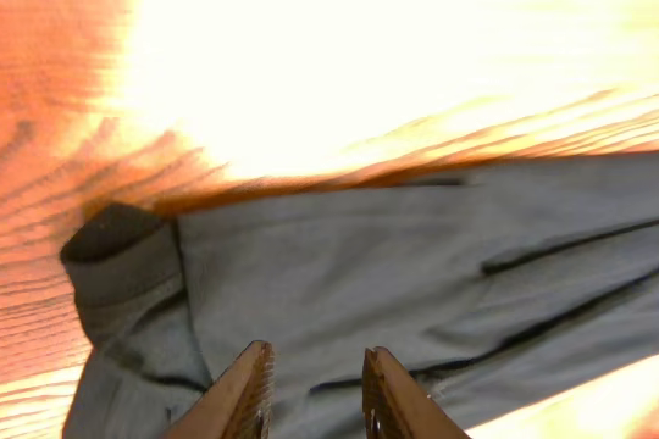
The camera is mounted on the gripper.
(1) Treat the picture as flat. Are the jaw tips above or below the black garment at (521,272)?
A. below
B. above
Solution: A
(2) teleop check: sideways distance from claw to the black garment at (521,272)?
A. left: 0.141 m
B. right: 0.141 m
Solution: B
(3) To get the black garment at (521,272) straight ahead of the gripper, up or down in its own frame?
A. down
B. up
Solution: A
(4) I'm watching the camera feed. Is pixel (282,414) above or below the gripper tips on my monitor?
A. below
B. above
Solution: A
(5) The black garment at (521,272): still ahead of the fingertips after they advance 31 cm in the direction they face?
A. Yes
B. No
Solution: B
